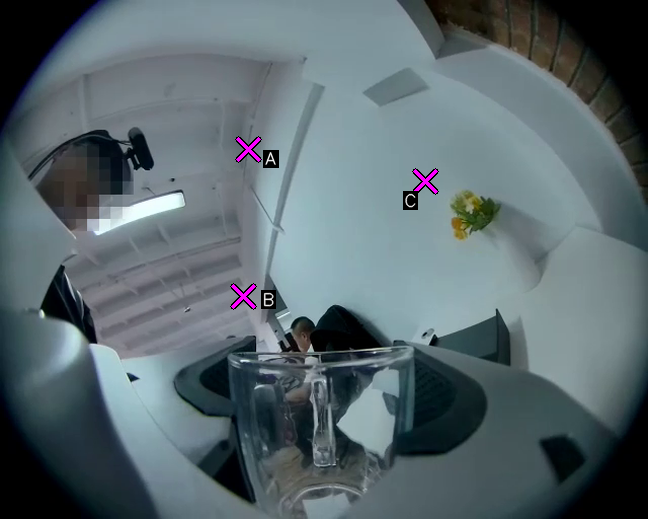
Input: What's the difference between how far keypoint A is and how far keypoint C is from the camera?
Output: Around 971mm.
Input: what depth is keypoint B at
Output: Around 4616mm.
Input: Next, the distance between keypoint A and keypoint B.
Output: Around 4370mm.
